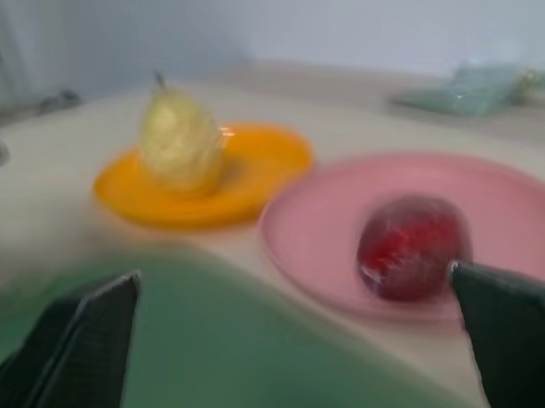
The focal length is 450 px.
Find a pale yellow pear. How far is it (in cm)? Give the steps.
Pixel: (182, 140)
Edge pixels: (167, 187), (197, 102)
Size in the image = sqrt((197 - 167)^2 + (187 - 102)^2) = 90 px
Physical size ≈ 7.2 cm
Depth = focal length * physical size / size in the image = 450 * 7.2 / 90 = 36.0 cm
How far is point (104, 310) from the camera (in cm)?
7.8
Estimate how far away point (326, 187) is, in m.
0.356
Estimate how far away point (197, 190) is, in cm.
36.8
